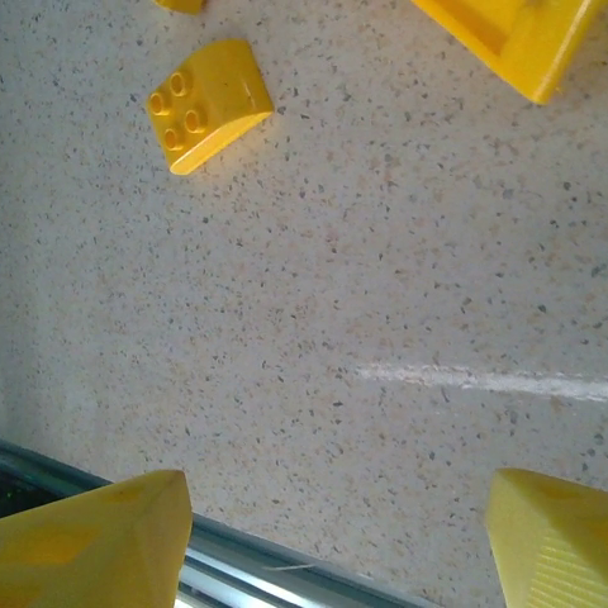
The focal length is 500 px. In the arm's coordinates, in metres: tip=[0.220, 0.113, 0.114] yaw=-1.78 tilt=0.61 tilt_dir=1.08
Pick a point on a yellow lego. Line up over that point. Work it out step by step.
Yellow lego: at (214, 98)
Spot straight below the gripper: (502, 332)
Offset right in the picture: about -0.114 m
Offset up in the picture: about 0.083 m
Picture right, in the arm's axes = (cos(yaw), sin(yaw)) = (cos(-1.78), sin(-1.78)) = (-0.208, -0.978)
Picture up, in the arm's axes = (-sin(yaw), cos(yaw)) = (0.978, -0.208)
Move = offset right * picture right + offset up * picture up = -0.114 * (-0.208, -0.978) + 0.083 * (0.978, -0.208) = (0.105, 0.094) m
Goal = tip + move = (0.220, 0.113) + (0.105, 0.094) = (0.325, 0.207) m
Distance to move = sqrt(0.105^2 + 0.094^2) = 0.141 m
Lined up before moving (within 0.02 m)? 0.141 >= 0.02, so no
